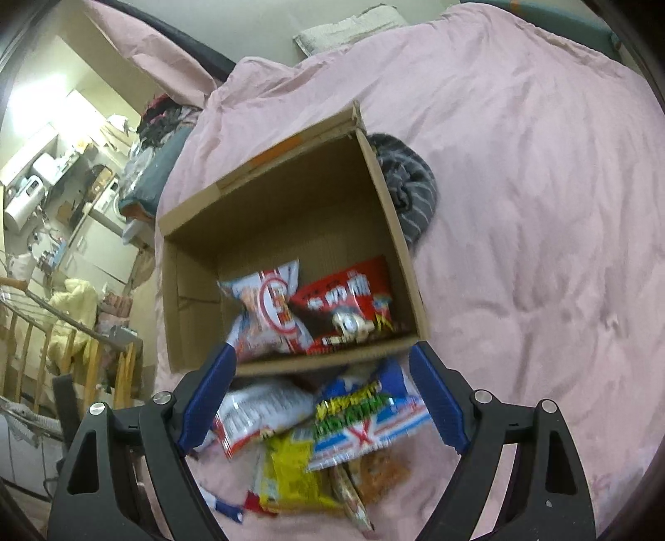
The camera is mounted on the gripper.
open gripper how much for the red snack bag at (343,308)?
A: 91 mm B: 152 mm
A: 91 mm
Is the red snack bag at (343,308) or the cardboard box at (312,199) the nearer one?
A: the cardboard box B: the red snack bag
B: the red snack bag
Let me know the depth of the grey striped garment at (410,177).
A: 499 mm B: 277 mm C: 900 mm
B: 277 mm
